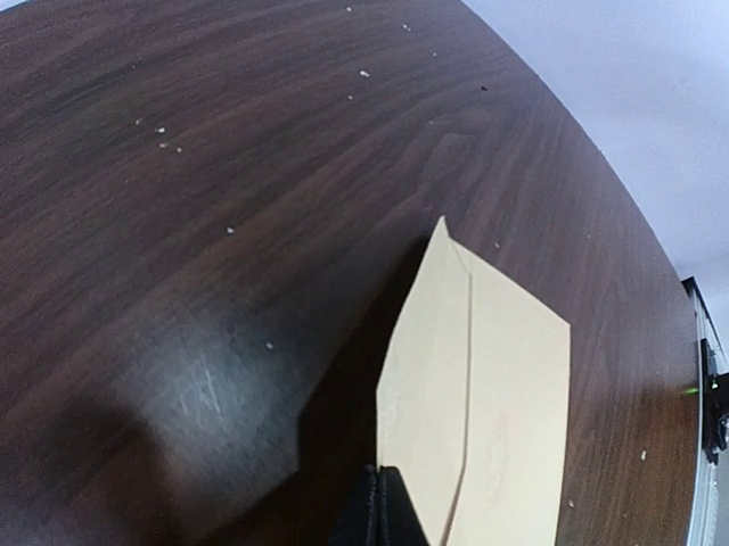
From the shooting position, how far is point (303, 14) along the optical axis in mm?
215

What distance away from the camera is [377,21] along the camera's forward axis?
0.860ft

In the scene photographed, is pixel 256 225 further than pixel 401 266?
No

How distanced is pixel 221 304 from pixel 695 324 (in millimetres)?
657

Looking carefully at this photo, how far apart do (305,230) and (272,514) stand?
0.109 metres

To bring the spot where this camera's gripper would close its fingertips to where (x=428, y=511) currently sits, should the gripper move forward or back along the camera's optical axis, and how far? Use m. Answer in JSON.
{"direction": "forward", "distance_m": 0.036}

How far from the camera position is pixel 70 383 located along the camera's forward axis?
8.9 centimetres

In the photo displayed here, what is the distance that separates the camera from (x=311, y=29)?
0.697ft

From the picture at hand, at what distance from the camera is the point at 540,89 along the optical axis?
40.4 cm

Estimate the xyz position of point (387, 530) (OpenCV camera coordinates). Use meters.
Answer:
(0.003, 0.049, 0.065)

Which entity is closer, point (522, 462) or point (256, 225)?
point (256, 225)

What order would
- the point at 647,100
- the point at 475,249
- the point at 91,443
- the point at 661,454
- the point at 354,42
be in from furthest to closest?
the point at 647,100, the point at 661,454, the point at 354,42, the point at 475,249, the point at 91,443

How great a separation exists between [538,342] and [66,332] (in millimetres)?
221

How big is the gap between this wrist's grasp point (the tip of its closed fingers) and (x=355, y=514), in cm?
2.4

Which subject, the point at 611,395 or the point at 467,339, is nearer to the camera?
the point at 467,339

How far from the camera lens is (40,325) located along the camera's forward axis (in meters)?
0.089

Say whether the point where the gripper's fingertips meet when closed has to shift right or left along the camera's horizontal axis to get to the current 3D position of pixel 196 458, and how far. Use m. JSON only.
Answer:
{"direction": "left", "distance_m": 0.057}

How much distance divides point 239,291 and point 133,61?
0.421 feet

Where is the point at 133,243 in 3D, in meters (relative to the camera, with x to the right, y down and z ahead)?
(-0.084, -0.014, 0.116)

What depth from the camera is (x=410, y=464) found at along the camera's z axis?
0.132 m

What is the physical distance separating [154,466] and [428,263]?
0.140 meters

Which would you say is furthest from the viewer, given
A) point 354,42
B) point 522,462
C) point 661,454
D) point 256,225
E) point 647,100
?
point 647,100

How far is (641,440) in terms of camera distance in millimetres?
246

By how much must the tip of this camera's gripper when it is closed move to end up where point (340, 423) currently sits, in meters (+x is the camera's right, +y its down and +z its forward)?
(-0.014, -0.003, 0.039)

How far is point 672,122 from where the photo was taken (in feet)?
1.310

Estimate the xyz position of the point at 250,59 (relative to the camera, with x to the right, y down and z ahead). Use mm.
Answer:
(-67, -121, 175)

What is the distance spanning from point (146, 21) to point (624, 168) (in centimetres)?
60.7
